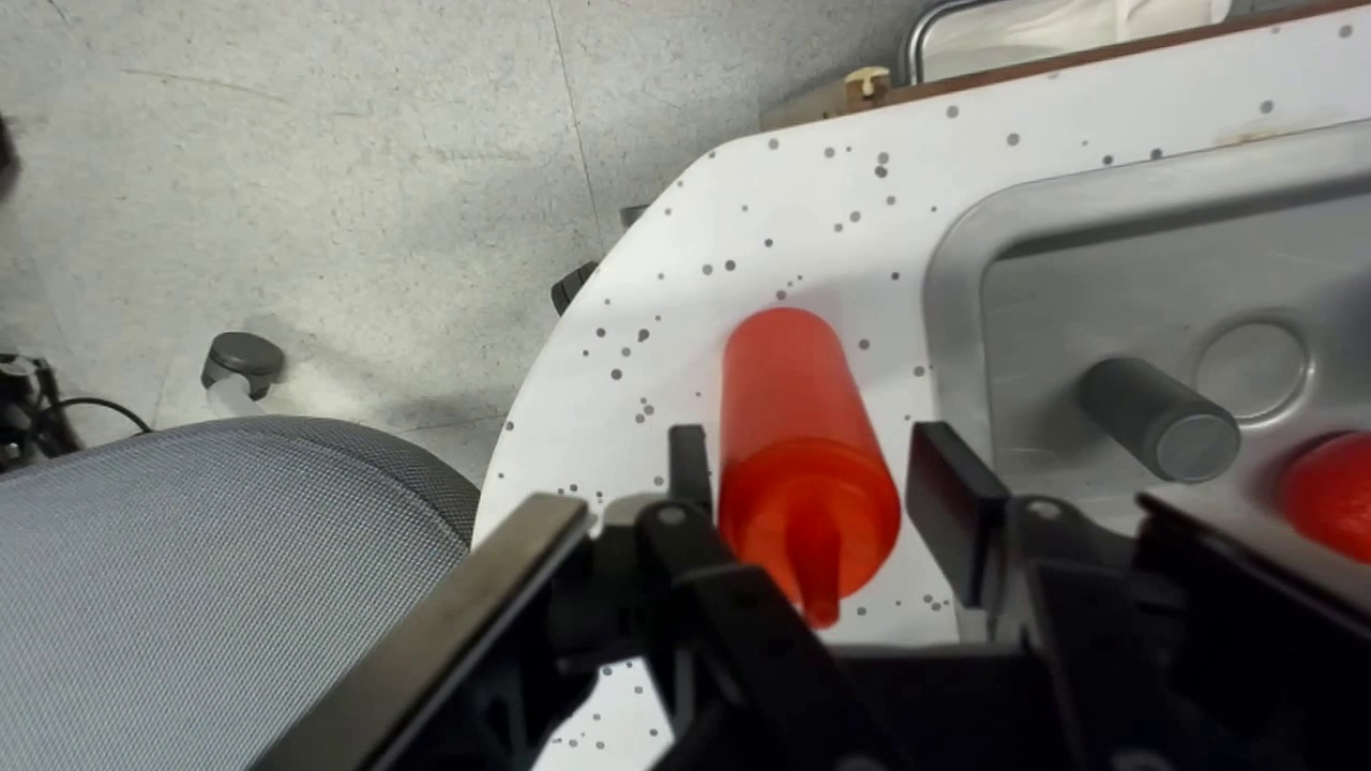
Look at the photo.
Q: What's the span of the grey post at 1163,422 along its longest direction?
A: 5.9 cm.
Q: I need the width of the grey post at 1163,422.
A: 2.9 cm.
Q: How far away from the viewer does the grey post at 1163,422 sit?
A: 23.8 cm.
